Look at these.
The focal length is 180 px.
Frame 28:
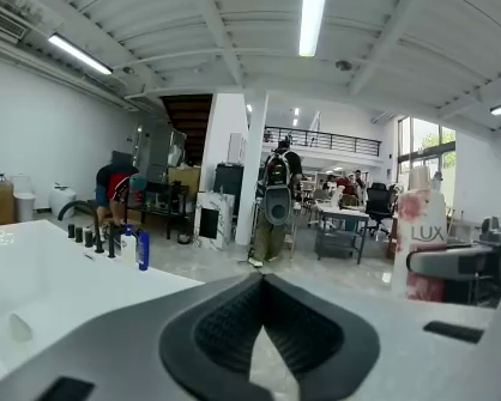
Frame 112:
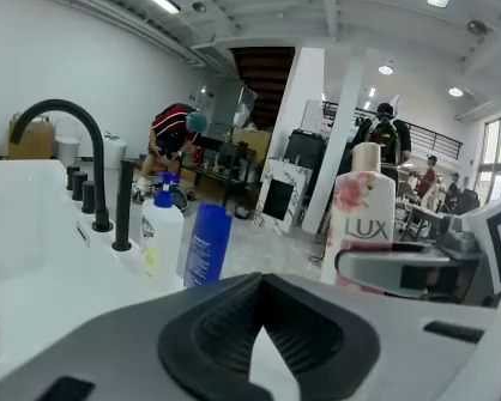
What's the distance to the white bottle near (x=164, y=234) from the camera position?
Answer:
0.9 ft
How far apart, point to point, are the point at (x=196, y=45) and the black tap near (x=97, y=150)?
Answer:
12.8 ft
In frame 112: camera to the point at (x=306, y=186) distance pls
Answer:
6.9 ft
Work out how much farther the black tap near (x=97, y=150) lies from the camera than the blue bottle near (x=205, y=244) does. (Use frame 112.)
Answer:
0.3 ft
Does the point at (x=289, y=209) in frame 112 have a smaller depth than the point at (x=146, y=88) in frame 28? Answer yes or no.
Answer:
yes
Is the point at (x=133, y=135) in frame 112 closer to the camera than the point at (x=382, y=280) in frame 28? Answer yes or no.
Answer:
no
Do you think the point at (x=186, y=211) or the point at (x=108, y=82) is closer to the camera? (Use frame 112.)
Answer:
the point at (x=186, y=211)
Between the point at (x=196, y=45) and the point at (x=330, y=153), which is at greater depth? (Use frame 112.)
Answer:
the point at (x=196, y=45)
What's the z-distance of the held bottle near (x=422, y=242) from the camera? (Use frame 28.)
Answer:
0.5 ft
